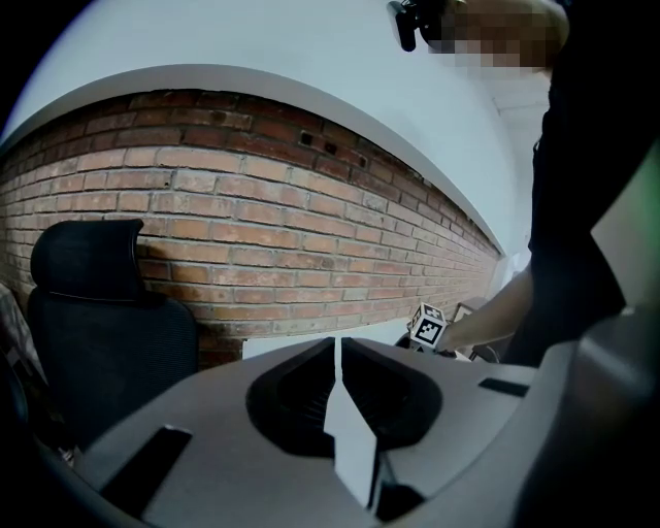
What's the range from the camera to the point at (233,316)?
16.4 inches

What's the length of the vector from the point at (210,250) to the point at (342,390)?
20.0 inches

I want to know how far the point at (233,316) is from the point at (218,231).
9.9 inches

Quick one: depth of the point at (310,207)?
17.2 inches

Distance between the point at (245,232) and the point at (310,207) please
7.6 inches

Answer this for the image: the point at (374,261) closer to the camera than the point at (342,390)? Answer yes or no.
no

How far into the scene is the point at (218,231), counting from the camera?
13.6 inches

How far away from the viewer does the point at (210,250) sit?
13.7 inches

